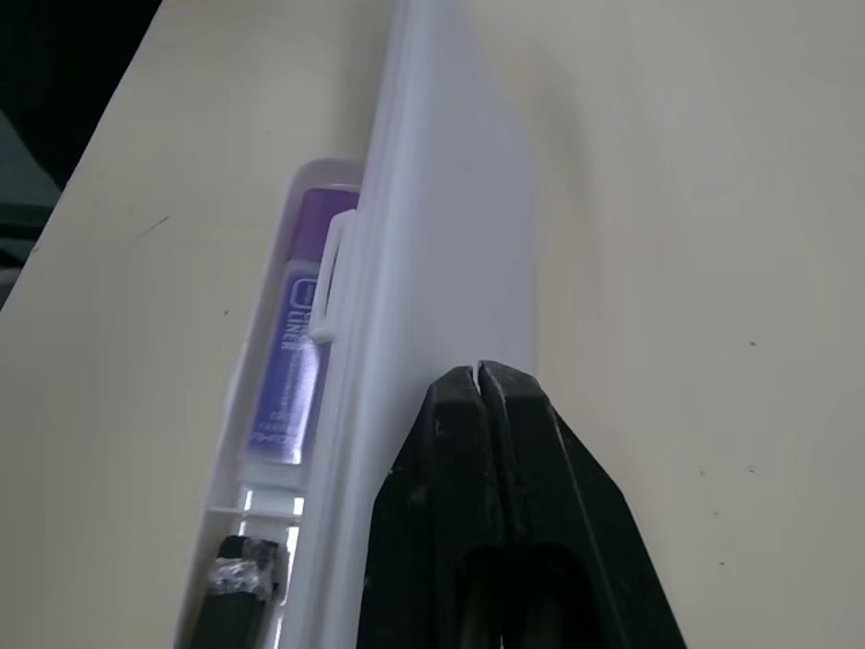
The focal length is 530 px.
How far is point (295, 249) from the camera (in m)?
0.193
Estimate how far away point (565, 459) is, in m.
0.066
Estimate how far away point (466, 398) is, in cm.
7.6
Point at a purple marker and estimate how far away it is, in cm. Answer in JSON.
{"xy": [287, 411], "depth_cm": 16.9}
